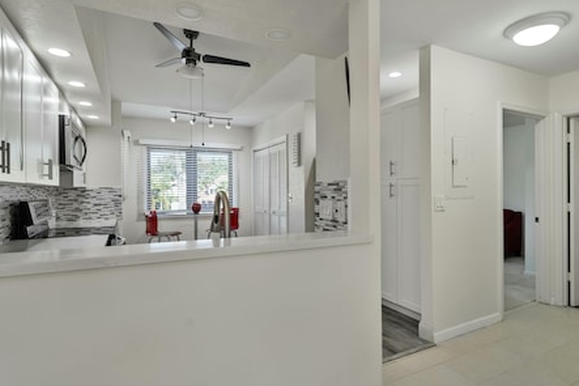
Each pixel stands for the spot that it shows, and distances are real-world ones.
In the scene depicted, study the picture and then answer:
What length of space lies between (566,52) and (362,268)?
3.18 meters

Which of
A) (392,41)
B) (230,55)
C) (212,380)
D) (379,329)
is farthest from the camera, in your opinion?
(230,55)

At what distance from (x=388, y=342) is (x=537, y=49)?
3011 millimetres

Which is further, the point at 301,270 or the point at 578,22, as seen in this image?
the point at 578,22

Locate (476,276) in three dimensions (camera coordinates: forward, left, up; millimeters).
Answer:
(3001, -1832, -815)

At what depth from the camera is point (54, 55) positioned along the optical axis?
2.29 m

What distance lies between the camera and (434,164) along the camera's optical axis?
9.25ft

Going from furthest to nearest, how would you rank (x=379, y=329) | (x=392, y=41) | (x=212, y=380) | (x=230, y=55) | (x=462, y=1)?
(x=230, y=55) > (x=392, y=41) > (x=462, y=1) > (x=379, y=329) > (x=212, y=380)

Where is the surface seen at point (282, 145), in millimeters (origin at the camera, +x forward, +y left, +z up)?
(5180, 77, 757)

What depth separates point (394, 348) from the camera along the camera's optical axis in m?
2.72

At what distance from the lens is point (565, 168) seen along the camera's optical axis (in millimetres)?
3450

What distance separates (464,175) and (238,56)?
8.50 feet

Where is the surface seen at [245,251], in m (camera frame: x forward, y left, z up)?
(1.14, 0.15, -0.21)

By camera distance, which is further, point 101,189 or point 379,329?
point 101,189

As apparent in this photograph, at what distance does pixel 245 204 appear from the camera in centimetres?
689

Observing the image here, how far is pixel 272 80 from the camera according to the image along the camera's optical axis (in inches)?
145

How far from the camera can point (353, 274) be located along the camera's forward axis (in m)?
1.39

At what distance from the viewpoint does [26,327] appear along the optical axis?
2.91ft

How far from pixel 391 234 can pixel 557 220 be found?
1.90m

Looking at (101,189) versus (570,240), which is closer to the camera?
(570,240)

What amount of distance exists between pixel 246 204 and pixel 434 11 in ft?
17.2

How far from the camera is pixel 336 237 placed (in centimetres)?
135

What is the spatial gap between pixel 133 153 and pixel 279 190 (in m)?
2.87
